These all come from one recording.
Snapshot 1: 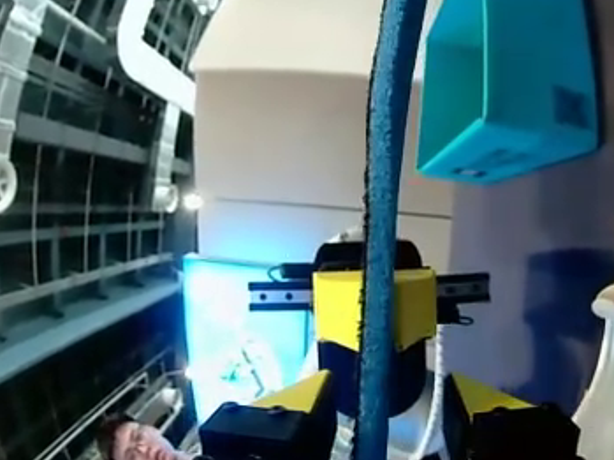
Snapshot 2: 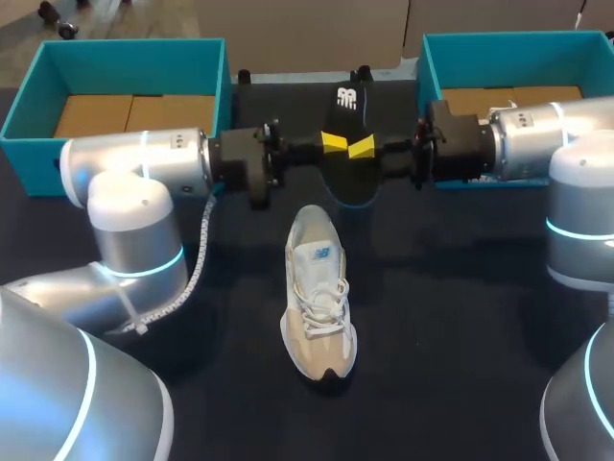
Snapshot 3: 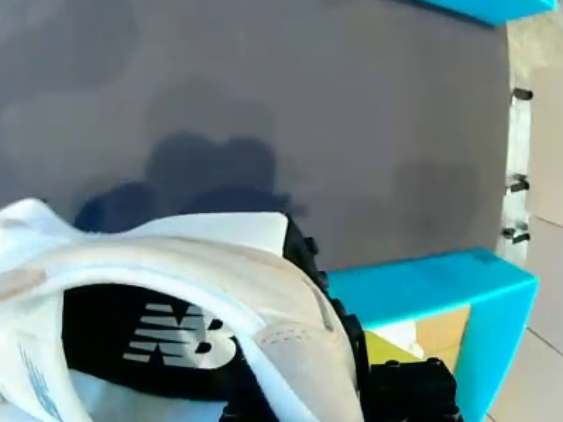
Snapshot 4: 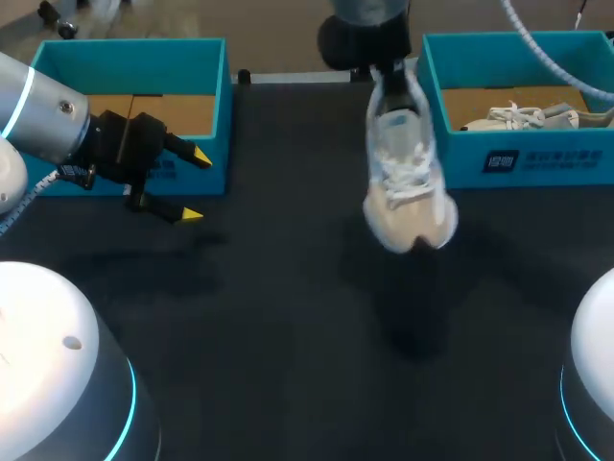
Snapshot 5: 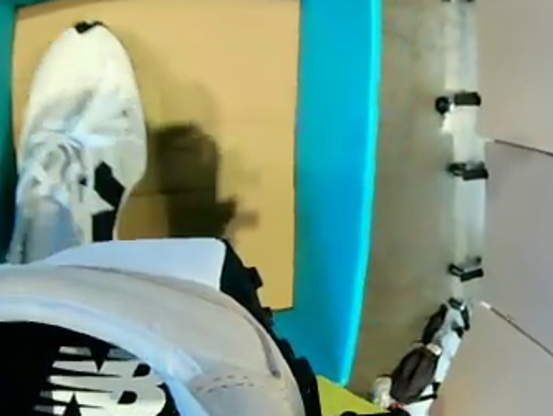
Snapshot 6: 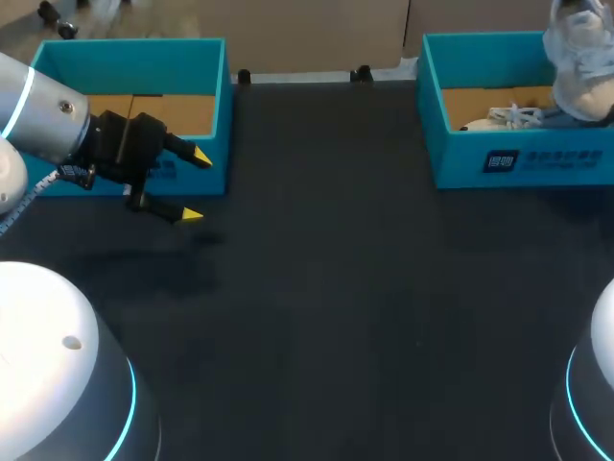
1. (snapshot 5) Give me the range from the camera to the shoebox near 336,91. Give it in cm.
26cm
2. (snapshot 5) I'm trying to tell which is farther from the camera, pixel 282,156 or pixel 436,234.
pixel 436,234
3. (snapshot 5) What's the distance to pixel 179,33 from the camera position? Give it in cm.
29cm
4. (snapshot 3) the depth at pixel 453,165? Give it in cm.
39cm
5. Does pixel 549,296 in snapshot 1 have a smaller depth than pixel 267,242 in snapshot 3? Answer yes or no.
no
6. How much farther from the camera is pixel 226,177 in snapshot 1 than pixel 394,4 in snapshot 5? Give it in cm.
85cm
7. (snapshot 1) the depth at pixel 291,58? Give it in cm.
161cm
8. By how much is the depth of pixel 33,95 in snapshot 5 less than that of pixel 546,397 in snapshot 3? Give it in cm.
79cm
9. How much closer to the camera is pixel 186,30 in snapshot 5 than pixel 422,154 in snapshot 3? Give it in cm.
9cm
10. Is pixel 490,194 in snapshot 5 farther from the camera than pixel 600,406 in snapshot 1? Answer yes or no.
yes
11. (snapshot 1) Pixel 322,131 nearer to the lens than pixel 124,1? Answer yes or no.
yes
